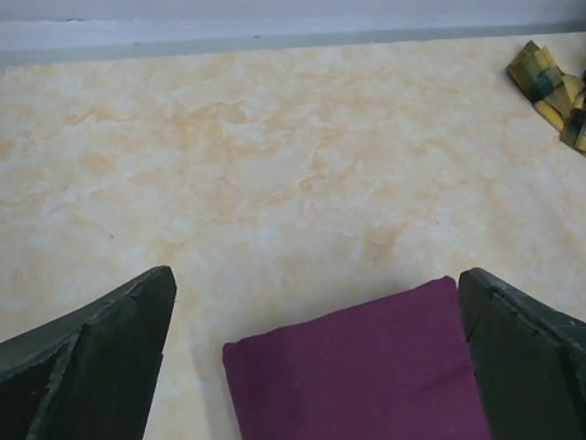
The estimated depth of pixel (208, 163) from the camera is 18.1in.
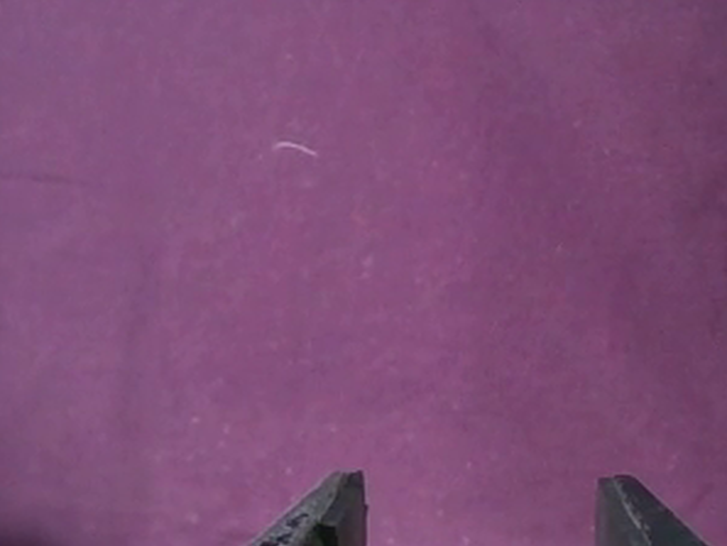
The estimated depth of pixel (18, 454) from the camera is 13.5in.
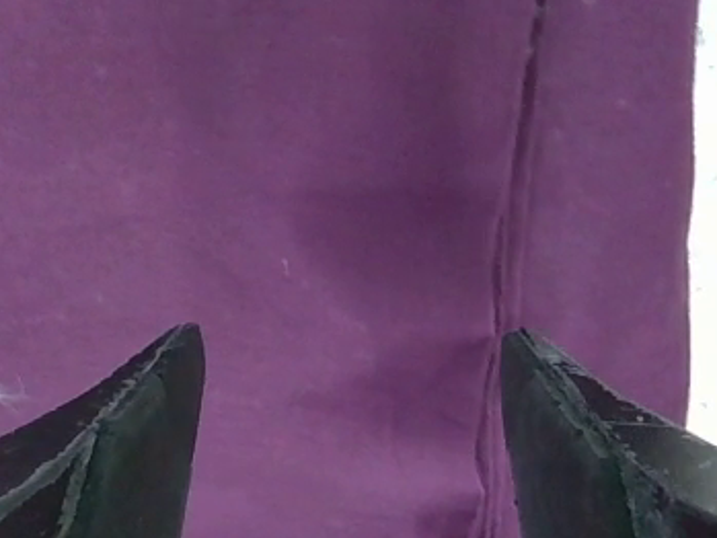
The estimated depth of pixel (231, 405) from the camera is 7.8in.
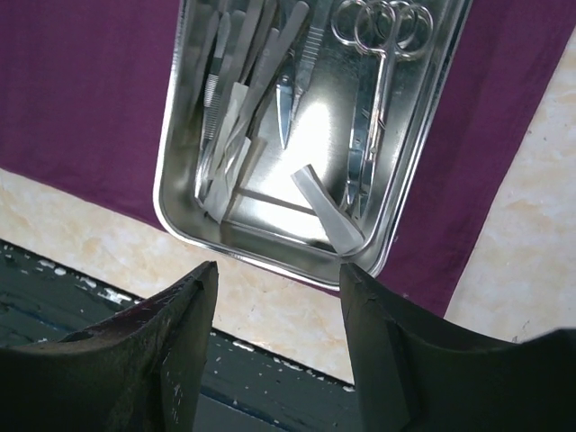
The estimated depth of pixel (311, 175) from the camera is 9.9in.
